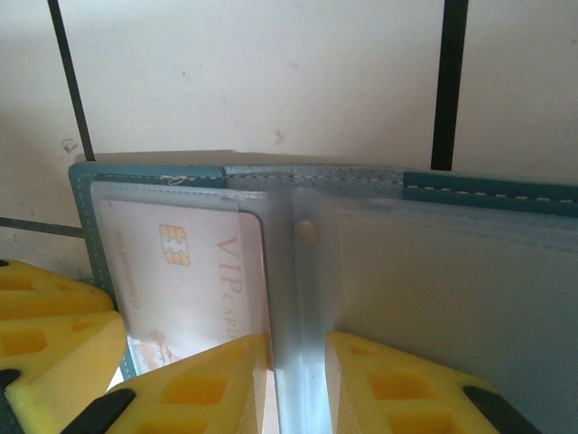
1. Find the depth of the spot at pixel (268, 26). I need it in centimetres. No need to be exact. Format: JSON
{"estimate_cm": 8}
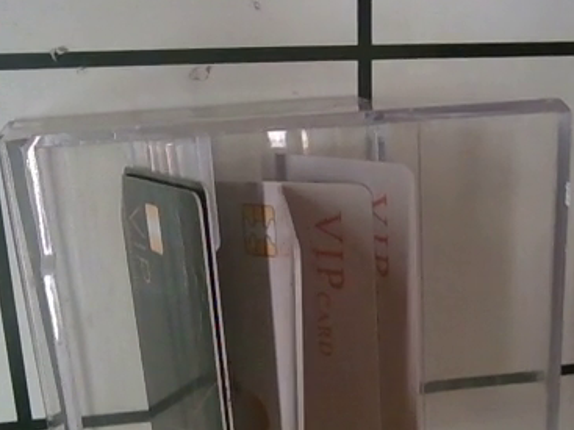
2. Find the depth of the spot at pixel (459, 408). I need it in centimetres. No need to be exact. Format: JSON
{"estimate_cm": 19}
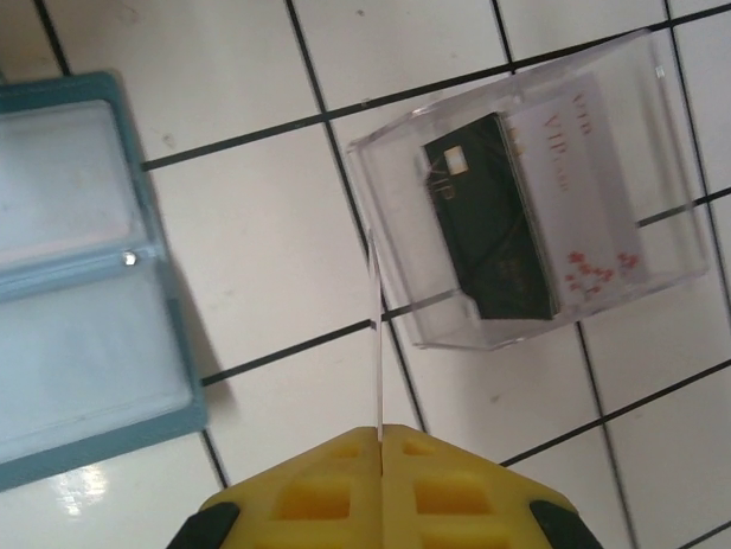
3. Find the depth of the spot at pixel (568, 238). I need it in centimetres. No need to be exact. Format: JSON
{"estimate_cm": 20}
